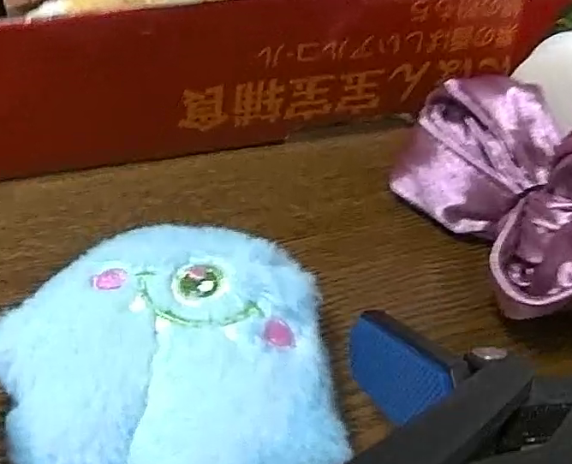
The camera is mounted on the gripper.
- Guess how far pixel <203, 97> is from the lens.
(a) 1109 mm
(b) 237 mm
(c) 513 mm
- (b)
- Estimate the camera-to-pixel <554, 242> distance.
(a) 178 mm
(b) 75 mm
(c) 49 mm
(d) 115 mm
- (a)
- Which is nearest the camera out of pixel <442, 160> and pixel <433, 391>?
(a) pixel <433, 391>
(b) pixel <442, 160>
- (a)
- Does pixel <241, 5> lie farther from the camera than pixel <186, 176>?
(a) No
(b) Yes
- (a)
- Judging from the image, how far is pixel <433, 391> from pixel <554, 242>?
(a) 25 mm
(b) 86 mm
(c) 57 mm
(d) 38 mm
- (b)
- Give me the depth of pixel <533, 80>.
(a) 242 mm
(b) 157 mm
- (a)
